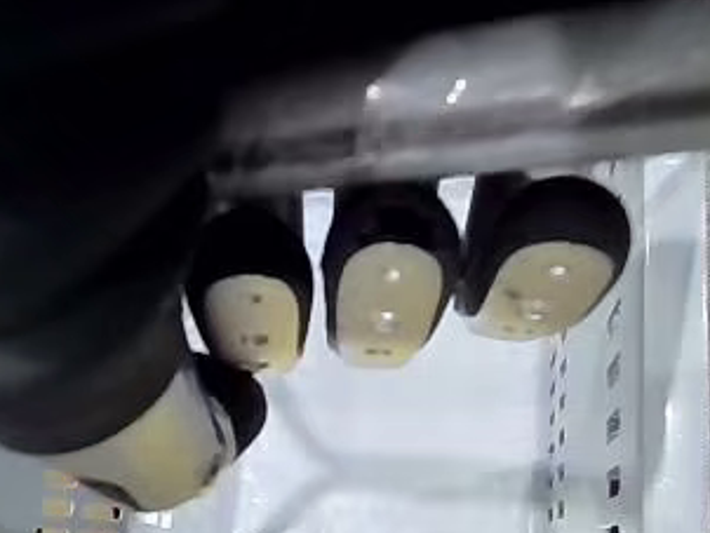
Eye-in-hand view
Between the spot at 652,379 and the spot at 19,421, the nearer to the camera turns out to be the spot at 19,421.
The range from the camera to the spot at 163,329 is 6.9 cm.
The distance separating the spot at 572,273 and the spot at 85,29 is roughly 6.7 cm.
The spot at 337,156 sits 7.0 cm from the camera.
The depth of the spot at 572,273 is 9.5 cm.
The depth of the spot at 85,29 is 4.9 cm.
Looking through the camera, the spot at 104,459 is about 7.9 cm away.
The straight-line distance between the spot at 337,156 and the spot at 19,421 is 4.0 cm.
